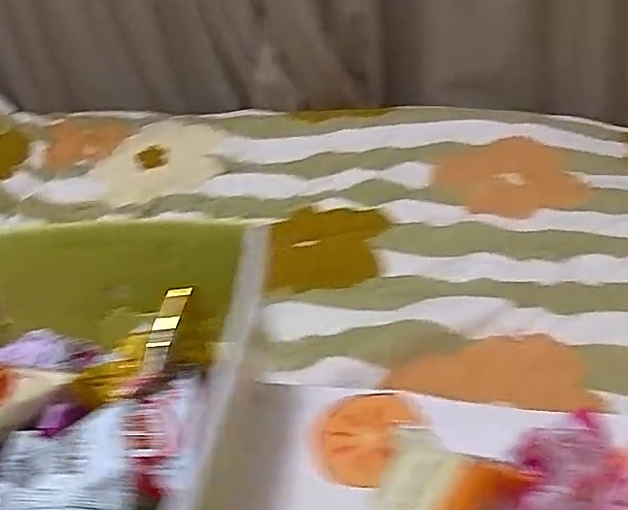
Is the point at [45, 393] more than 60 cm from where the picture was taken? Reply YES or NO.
NO
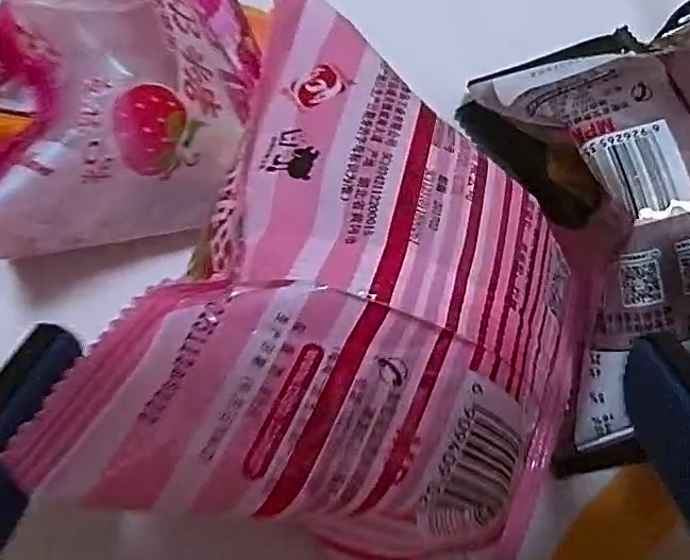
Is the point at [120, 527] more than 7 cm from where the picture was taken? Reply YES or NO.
YES
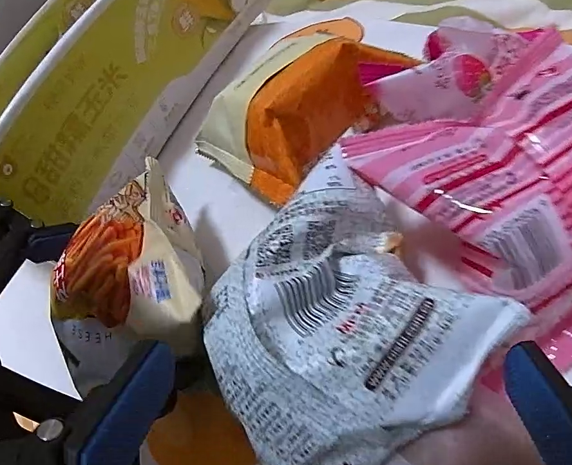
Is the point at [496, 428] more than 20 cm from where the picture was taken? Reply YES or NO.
NO
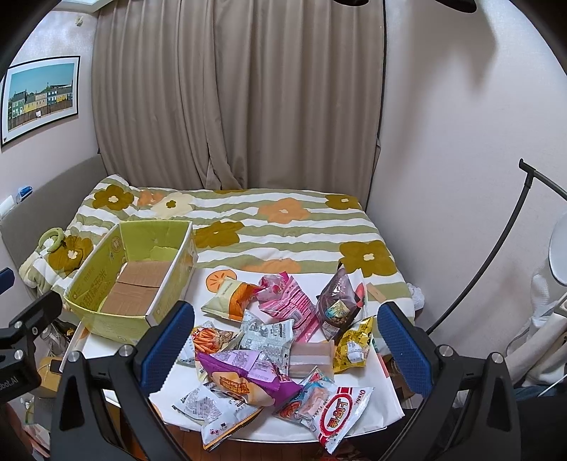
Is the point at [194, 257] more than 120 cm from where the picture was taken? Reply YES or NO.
NO
